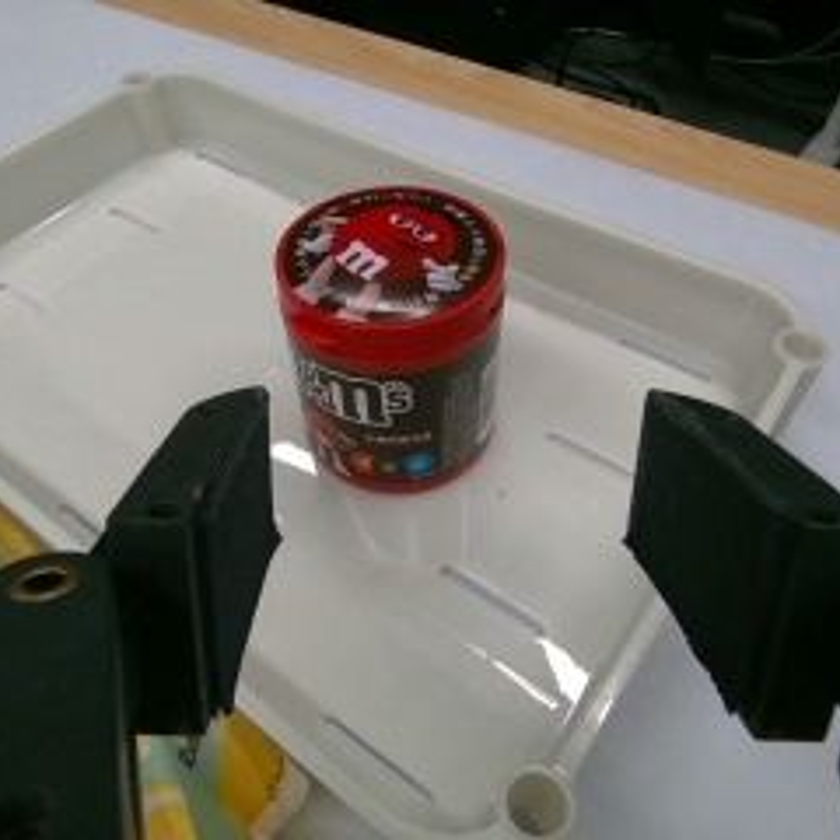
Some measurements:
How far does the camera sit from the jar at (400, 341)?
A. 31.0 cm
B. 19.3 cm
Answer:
B
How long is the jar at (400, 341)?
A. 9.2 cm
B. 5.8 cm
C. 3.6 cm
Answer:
A
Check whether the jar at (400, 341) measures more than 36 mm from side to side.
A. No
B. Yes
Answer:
B
